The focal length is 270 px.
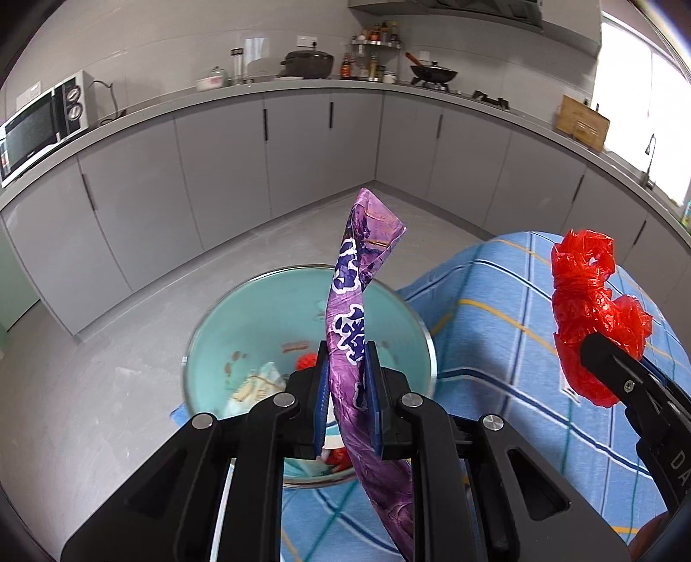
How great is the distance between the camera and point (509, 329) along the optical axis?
0.22m

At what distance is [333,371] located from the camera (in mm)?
106

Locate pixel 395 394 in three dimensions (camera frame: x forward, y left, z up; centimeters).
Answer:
(8.4, -1.7, -3.7)

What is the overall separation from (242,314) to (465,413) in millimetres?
238

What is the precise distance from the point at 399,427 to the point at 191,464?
0.06m

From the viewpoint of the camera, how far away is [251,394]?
0.24 metres

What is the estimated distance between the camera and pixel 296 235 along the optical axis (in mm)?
1377

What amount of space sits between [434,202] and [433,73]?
2.827 feet

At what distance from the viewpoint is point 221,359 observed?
256 millimetres

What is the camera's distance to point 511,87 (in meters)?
1.15

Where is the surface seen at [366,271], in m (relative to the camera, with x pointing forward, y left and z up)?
(0.140, -0.011, 0.007)

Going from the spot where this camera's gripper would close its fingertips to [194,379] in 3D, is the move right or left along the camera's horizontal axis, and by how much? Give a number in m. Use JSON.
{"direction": "left", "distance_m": 0.130}

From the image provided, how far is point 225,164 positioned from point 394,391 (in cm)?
113.6

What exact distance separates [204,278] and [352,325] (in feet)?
3.88

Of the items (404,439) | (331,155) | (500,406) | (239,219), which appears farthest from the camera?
(331,155)

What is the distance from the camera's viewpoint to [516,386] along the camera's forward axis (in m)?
0.17

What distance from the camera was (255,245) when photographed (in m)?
1.30

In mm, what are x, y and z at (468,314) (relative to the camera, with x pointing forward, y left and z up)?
(235, -117, -29)

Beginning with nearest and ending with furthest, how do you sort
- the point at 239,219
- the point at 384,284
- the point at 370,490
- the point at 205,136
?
the point at 370,490 < the point at 384,284 < the point at 205,136 < the point at 239,219

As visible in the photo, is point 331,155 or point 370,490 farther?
point 331,155

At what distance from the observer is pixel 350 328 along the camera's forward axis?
113 millimetres

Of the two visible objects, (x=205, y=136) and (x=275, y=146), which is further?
(x=275, y=146)

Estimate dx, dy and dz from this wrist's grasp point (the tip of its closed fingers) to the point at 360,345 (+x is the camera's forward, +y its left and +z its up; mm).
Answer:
(-18, -7, 9)

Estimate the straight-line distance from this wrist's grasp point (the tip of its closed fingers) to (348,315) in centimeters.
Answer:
2.7

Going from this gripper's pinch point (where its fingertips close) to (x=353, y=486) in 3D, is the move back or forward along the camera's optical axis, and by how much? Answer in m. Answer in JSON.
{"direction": "forward", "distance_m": 0.040}

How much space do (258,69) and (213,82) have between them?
1.542ft

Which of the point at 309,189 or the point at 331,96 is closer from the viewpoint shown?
the point at 331,96
